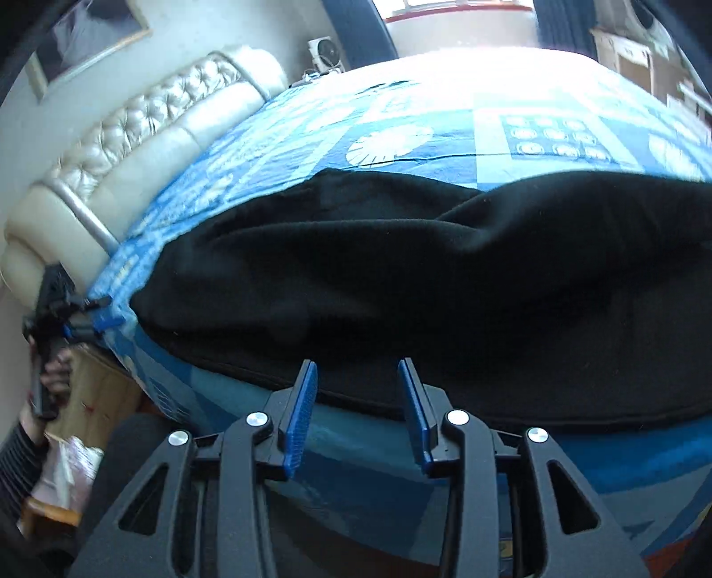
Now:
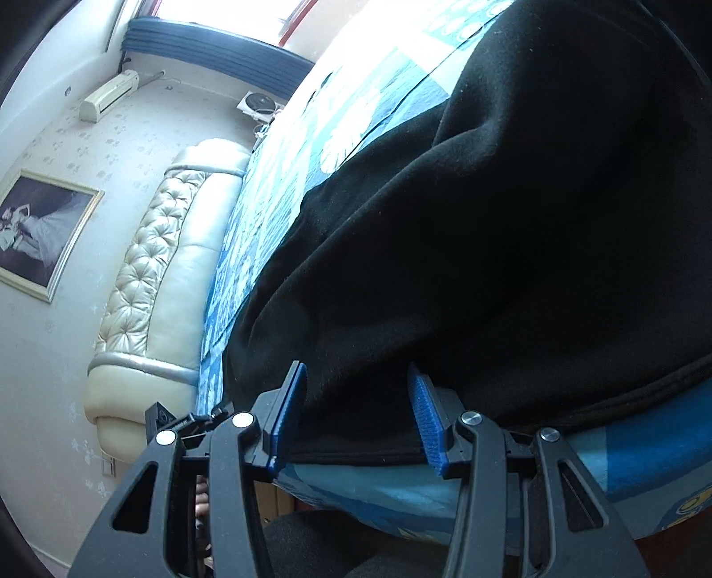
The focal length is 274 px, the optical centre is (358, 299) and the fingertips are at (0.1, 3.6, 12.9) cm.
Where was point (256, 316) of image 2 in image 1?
[225, 233]
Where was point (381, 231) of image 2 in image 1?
[382, 247]
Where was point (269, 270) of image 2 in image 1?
[258, 205]
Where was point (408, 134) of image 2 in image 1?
[429, 191]
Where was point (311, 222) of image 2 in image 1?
[317, 194]
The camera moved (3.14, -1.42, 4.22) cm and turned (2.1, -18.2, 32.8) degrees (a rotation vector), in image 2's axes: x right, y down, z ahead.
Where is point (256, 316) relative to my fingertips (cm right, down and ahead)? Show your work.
In image 1: (225, 233)
Lens distortion: too large to triangulate
Estimated depth ≈ 28.4 cm
Right of the camera ≈ -11.1 cm
Down from the camera ≈ 1.9 cm
Offset = (right, down, depth) − fingertips = (-11.1, 1.9, 28.4) − (0.1, 3.6, 12.9) = (-11.2, -1.7, 15.5) cm
Between the fingers? no
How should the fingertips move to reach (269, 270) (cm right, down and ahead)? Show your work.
In image 1: (258, 205)
Lens distortion: too large to triangulate
Estimated depth ≈ 27.2 cm
Right of the camera ≈ -9.2 cm
Down from the camera ≈ -2.9 cm
Offset = (right, down, depth) − fingertips = (-9.2, -2.9, 27.2) − (0.1, 3.6, 12.9) = (-9.3, -6.5, 14.3) cm
Between the fingers? no
